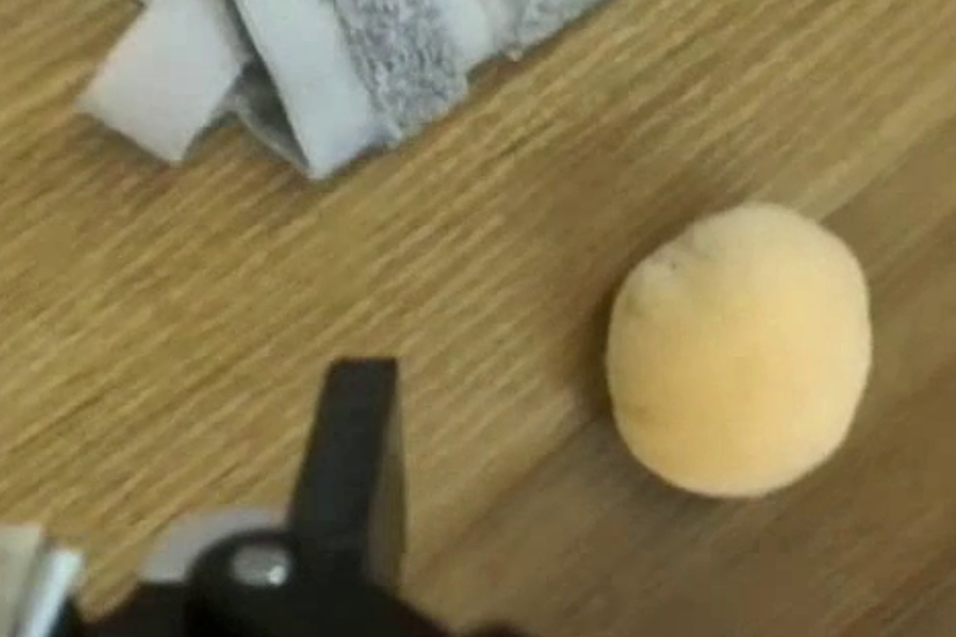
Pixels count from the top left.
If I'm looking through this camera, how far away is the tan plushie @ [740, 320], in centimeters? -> around 25.9 cm
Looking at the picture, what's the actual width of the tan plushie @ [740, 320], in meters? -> around 0.047 m
